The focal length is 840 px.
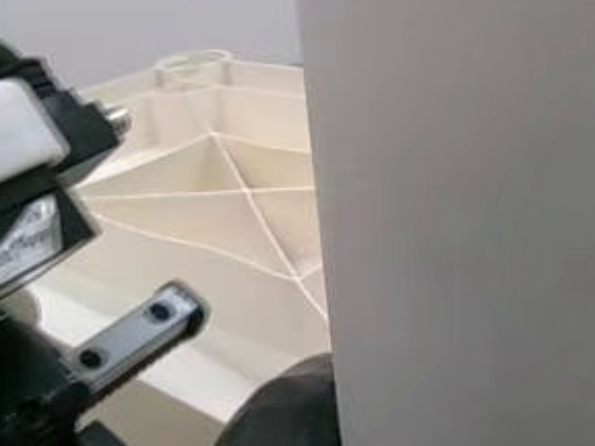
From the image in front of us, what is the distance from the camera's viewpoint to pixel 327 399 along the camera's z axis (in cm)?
7.7

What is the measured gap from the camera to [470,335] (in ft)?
0.19

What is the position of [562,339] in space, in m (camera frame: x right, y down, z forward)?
(0.019, 0.008, 0.057)

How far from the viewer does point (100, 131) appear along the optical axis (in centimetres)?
15.0

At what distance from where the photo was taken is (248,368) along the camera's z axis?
26.9cm

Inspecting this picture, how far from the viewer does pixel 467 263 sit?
5.8 centimetres

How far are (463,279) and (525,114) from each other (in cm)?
1.2

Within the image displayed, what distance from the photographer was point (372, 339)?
0.07 m

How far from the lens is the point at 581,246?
0.06m

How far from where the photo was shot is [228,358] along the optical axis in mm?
275

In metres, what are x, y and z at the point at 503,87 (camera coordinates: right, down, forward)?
(0.013, -0.009, 0.055)

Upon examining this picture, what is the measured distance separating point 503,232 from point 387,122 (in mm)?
11

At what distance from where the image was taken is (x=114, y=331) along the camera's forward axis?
0.581 ft

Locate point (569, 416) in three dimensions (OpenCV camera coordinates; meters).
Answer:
(0.020, 0.014, 0.058)

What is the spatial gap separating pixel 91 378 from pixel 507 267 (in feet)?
0.42

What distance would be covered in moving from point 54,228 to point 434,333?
0.320ft
